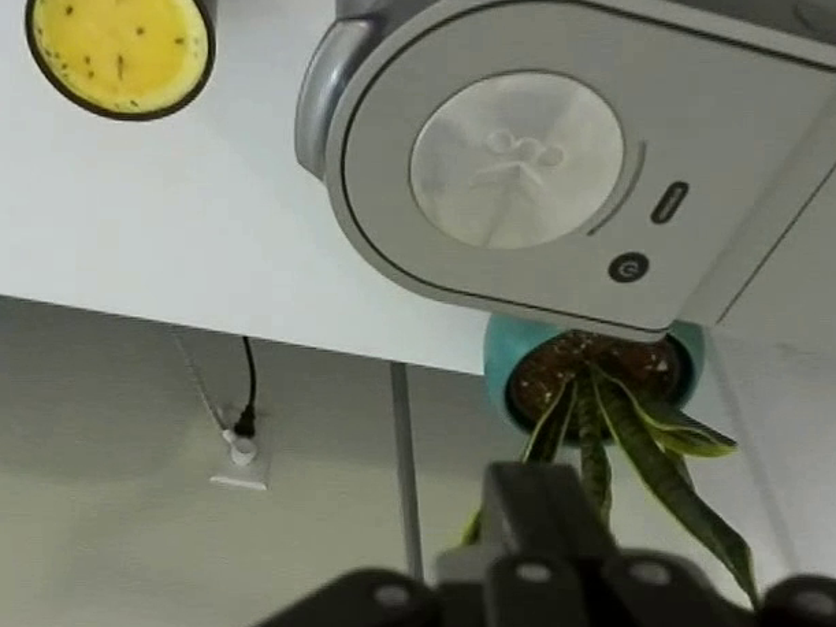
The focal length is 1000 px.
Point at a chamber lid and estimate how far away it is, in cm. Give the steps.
Location: (579, 167)
Edge pixels: (410, 176), (624, 145)
Apparent size = sqrt((624 - 410)^2 + (176 - 145)^2) = 216 px
Actual size ≈ 6.2 cm
Distance from the camera = focal length * actual size / apparent size = 1000 * 6.2 / 216 = 28.7 cm
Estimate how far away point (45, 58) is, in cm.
49.5
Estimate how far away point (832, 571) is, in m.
0.846
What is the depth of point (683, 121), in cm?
28.5
